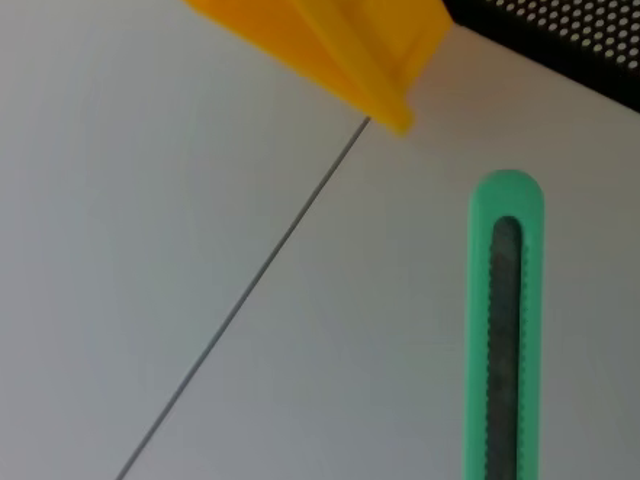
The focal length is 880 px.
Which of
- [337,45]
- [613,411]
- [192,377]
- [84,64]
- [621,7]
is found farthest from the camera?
[84,64]

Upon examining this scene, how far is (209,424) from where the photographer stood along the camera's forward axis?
1.495ft

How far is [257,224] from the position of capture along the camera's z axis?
0.473 m

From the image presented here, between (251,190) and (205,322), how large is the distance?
76 millimetres

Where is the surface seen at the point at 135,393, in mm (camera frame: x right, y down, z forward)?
(-100, 84, 478)

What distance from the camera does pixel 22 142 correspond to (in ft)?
1.826

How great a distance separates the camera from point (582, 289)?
0.400m

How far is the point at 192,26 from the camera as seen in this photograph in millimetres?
523

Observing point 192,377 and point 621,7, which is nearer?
point 621,7

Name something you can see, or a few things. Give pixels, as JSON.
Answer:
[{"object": "art knife", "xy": [504, 371]}]

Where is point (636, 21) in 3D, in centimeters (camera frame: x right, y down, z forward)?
(7.7, -5.4, 22.2)

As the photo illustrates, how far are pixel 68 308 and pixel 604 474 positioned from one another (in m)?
0.302

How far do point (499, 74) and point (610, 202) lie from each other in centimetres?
8.5

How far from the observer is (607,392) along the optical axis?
0.385 meters

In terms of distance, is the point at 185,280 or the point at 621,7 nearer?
the point at 621,7

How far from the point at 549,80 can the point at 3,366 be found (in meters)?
0.345

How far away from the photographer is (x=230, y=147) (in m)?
0.492

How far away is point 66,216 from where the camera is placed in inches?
20.76
